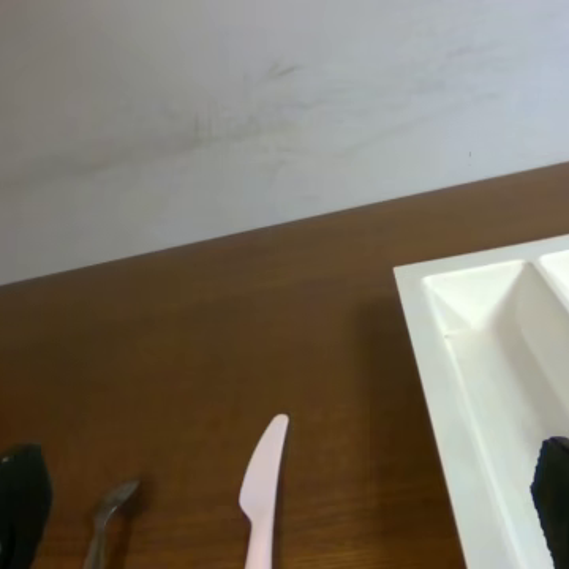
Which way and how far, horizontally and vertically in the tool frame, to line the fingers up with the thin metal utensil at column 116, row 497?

Left by 109mm and down by 179mm.

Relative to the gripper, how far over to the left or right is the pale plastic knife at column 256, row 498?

Left by 22mm.

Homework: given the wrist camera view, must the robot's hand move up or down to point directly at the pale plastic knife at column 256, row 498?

Down.

